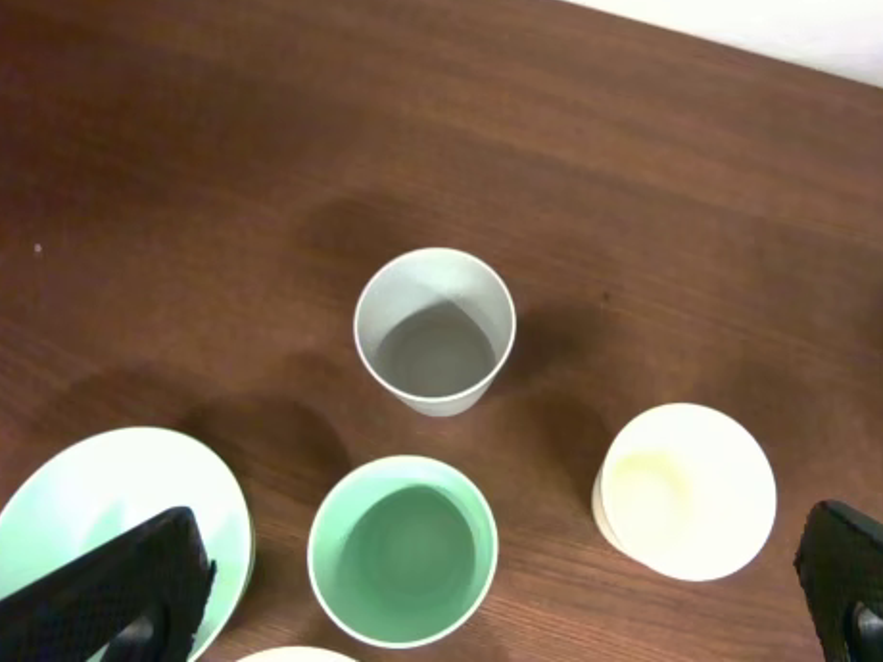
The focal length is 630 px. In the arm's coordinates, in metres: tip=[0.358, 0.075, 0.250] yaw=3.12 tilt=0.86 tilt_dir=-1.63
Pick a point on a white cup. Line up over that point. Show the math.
White cup: at (686, 492)
Where the gripper would land: (485, 566)
Error right in the picture ≈ 0.113 m
Error up in the picture ≈ 0.041 m
Picture right, in the arm's axes = (cos(yaw), sin(yaw)) = (cos(3.12), sin(3.12)) = (-1.000, 0.022)
Picture up, in the arm's axes = (-sin(yaw), cos(yaw)) = (-0.022, -1.000)
Move = error right × picture right + error up × picture up = 0.113 × (-1.000, 0.022) + 0.041 × (-0.022, -1.000) = (-0.114, -0.039) m
Target = tip + move = (0.358, 0.075) + (-0.114, -0.039) = (0.244, 0.036) m
Distance to move = √((-0.114)² + (-0.039)²) = 0.120 m
Lined up before the move (within 0.02 m)? 0.120 ≥ 0.02, so no
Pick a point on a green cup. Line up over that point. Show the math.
Green cup: at (404, 540)
Where the gripper would land: (485, 566)
Error right in the picture ≈ -0.042 m
Error up in the picture ≈ 0.014 m
Picture right, in the arm's axes = (cos(yaw), sin(yaw)) = (cos(3.12), sin(3.12)) = (-1.000, 0.022)
Picture up, in the arm's axes = (-sin(yaw), cos(yaw)) = (-0.022, -1.000)
Move = error right × picture right + error up × picture up = -0.042 × (-1.000, 0.022) + 0.014 × (-0.022, -1.000) = (0.042, -0.015) m
Target = tip + move = (0.358, 0.075) + (0.042, -0.015) = (0.400, 0.060) m
Distance to move = √(0.042² + (-0.015)²) = 0.045 m
Lined up before the move (within 0.02 m)? 0.045 ≥ 0.02, so no
